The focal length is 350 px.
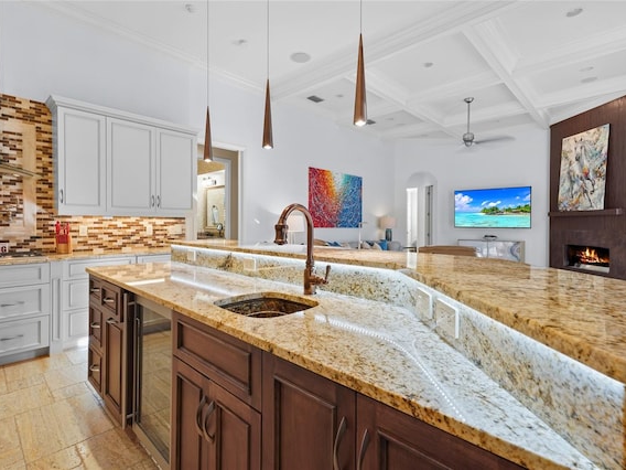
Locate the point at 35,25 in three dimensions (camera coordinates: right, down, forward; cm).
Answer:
(-263, -198, 333)

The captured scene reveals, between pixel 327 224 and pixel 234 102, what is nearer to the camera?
pixel 234 102

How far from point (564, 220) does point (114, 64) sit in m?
6.86

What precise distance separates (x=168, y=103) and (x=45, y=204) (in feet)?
5.78

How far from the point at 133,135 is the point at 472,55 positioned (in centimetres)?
398

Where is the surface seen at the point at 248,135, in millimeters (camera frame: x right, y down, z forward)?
(-933, -1444, 5069)

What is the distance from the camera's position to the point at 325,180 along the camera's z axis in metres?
6.30

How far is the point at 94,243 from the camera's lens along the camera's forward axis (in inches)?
148

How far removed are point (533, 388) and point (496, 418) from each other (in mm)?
86

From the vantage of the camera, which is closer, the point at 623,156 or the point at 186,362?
the point at 186,362

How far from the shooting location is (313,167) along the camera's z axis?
240 inches

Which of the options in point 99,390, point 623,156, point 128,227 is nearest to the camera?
point 99,390

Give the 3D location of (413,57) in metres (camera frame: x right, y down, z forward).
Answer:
(1.24, -2.18, 4.30)

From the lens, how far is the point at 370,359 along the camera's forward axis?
0.87 m

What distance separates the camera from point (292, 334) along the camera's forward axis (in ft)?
3.48

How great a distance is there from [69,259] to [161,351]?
2062 millimetres

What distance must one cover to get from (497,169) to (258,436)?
283 inches

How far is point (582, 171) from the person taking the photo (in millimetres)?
5467

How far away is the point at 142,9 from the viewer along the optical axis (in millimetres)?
3392

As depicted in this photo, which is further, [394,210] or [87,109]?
[394,210]

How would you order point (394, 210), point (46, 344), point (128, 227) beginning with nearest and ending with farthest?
point (46, 344)
point (128, 227)
point (394, 210)

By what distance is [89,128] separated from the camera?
3360 millimetres

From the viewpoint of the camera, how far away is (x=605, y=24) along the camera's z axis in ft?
12.0
